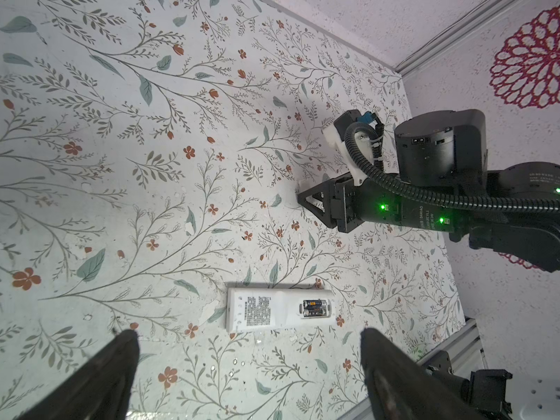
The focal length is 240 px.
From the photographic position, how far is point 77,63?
243 millimetres

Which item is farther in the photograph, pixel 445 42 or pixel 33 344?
pixel 445 42

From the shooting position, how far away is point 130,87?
0.904ft

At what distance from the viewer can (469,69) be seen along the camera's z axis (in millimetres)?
718

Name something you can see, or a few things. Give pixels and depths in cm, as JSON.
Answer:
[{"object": "batteries", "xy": [315, 307], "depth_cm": 36.0}]

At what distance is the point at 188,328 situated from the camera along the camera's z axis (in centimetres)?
26.3

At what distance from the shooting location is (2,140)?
19.1 centimetres

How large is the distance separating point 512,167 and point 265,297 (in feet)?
0.975

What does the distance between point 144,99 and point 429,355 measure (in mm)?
710

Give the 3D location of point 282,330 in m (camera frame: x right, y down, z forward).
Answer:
(0.001, 0.161, 0.340)

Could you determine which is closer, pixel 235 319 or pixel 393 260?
pixel 235 319

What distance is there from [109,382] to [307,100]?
19.79 inches

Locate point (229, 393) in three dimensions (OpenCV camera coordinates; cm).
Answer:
(-6.2, 20.6, 27.7)

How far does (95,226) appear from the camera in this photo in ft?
0.738

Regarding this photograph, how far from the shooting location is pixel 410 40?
2.417ft

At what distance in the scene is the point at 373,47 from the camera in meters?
0.721

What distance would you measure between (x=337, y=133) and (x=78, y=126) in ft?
1.021

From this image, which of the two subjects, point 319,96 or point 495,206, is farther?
point 319,96
